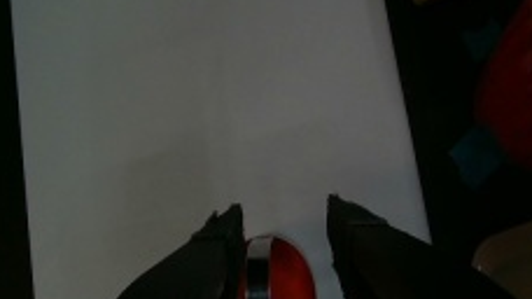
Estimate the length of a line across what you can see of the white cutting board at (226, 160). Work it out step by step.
Real size ≈ 26.5 cm
Opposite edges: (25, 176), (409, 146)
Size in the image = √((409 - 25)² + (176 - 146)²) = 385 px
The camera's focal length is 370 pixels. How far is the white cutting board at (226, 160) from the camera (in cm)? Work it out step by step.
Depth = focal length × real size / size in the image = 370 × 26.5 / 385 = 25.5 cm
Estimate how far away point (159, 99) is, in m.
0.25
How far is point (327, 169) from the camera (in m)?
0.23
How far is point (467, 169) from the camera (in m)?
0.23
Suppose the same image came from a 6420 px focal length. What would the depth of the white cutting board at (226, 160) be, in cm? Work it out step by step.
Depth = focal length × real size / size in the image = 6420 × 26.5 / 385 = 441.9 cm
